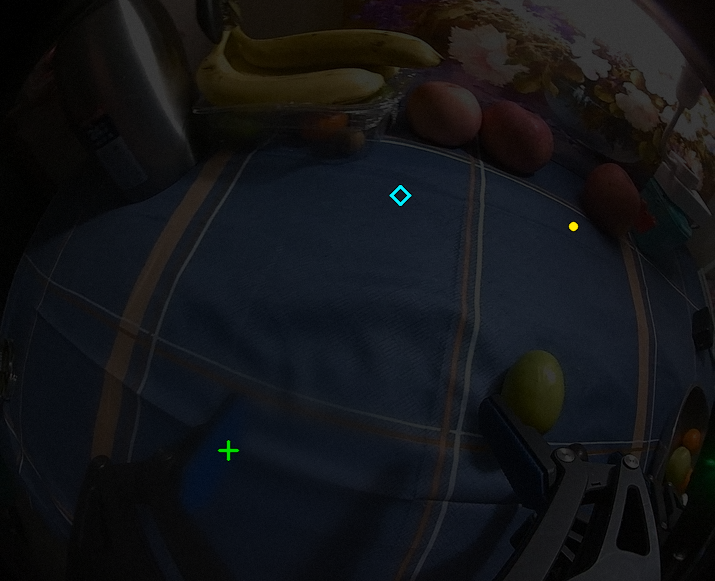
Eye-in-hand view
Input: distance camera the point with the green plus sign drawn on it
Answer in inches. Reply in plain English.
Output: It's roughly 3.3 inches from the lens.
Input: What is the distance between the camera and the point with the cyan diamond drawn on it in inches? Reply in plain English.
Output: Maybe 7.6 inches.
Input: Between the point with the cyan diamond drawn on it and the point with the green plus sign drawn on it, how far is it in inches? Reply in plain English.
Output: Roughly 7.6 inches in a straight line.
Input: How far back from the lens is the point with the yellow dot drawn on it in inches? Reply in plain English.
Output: The camera is 7.8 inches from the point with the yellow dot drawn on it.
